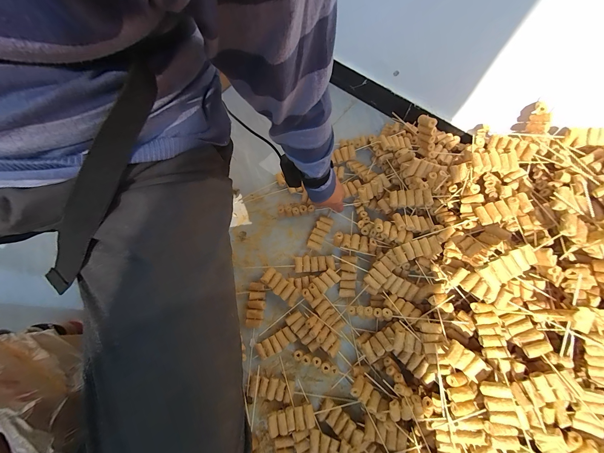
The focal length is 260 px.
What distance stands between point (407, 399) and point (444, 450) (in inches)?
3.38

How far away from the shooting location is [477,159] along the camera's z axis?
53.8cm

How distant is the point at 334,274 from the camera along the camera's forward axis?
1.974 ft

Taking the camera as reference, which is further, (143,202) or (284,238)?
(284,238)

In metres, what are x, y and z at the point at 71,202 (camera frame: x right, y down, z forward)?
(-0.215, -0.022, 0.244)

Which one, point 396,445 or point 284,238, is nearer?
point 396,445

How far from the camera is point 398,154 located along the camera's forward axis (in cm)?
66.0

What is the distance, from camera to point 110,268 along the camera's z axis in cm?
24.9

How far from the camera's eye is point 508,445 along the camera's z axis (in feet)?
1.291

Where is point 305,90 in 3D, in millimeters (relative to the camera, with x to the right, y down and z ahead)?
(4, -151, 289)

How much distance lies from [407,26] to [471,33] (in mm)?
167

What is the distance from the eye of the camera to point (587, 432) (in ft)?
1.343

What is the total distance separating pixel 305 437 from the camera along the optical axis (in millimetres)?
501

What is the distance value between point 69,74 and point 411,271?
621mm

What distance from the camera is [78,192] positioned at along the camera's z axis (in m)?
0.242

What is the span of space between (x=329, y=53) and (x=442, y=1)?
0.519 m

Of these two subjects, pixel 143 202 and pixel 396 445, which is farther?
pixel 396 445

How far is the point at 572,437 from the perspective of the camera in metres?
0.410

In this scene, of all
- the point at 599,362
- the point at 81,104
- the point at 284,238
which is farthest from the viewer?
the point at 284,238

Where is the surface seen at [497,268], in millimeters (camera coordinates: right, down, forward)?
(312, 67, 416)

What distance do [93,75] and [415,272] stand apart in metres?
0.609

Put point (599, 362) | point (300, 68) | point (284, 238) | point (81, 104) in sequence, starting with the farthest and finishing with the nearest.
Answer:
1. point (284, 238)
2. point (599, 362)
3. point (300, 68)
4. point (81, 104)

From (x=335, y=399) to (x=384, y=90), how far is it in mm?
799
